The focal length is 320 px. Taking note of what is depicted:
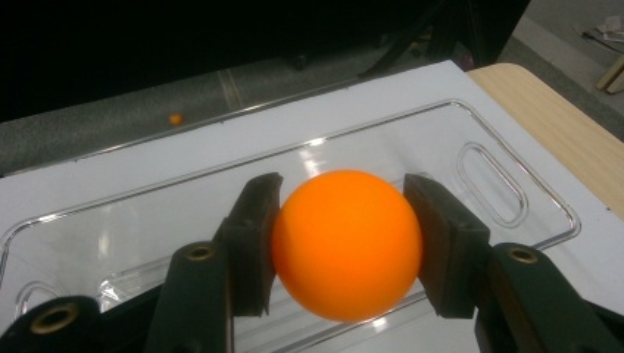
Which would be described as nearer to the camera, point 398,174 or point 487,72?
point 398,174

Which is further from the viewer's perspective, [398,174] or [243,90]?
[243,90]

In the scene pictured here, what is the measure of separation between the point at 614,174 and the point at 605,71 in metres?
1.62

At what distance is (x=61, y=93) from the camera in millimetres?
1128

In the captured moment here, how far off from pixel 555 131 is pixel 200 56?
1177 mm

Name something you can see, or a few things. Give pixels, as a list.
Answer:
- orange ball [346,243]

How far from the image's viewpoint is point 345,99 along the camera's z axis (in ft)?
1.02

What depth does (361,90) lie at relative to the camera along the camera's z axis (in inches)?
12.51

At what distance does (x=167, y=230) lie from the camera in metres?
0.23

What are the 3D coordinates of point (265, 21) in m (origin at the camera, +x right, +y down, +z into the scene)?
(-0.169, -0.571, 1.175)

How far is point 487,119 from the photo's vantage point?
0.29 m

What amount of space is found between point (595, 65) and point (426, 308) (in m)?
1.85

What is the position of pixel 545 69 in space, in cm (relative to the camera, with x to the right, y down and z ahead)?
(105.8, -48.2, 143.6)

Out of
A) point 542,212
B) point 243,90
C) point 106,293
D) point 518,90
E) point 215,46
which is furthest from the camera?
point 243,90

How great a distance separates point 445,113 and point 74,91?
1.31 metres

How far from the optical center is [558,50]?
4.999 feet

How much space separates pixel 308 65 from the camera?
4.591 feet

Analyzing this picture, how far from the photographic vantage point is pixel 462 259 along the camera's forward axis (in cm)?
7.0
